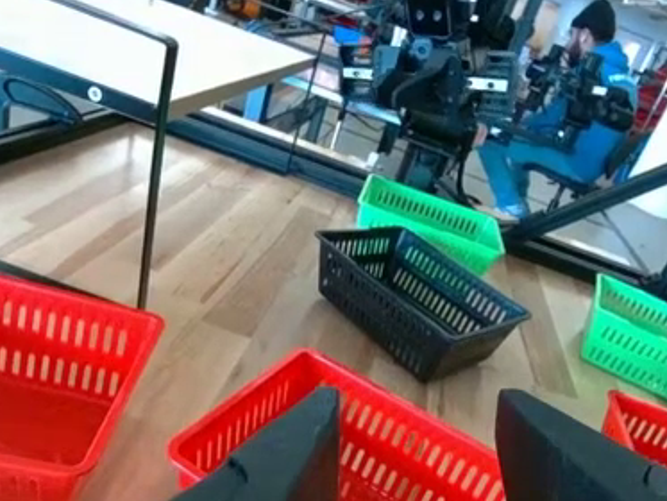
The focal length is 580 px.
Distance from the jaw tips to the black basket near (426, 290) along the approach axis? 424 mm
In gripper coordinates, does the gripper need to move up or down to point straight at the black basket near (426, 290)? down
